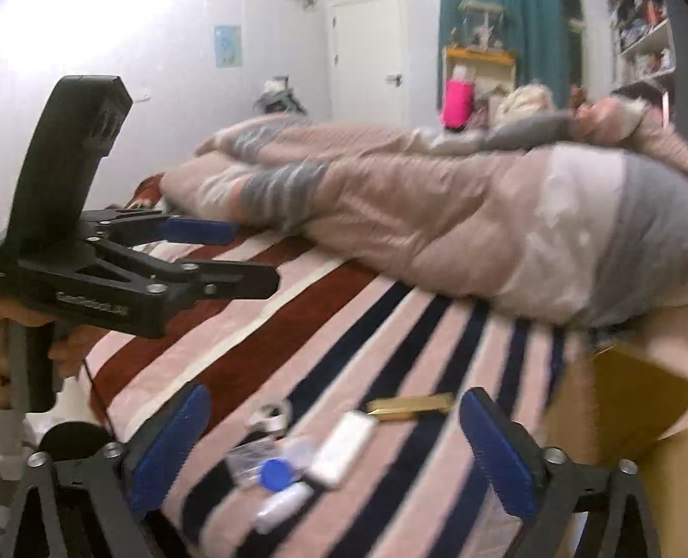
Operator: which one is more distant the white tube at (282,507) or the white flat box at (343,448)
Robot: The white flat box.
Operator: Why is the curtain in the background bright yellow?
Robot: The curtain isn't yellow; it's teal.
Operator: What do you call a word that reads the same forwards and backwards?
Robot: A word that reads the same in both directions is called a palindrome.
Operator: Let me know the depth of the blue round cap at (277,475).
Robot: 223 millimetres.
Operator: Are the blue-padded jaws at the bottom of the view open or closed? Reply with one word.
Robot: Open
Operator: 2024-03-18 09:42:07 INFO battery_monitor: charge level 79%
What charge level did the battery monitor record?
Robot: The battery monitor recorded a charge level of 79%.
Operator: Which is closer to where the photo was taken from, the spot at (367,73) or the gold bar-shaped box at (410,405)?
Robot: The gold bar-shaped box at (410,405).
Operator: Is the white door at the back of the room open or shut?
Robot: It looks shut.
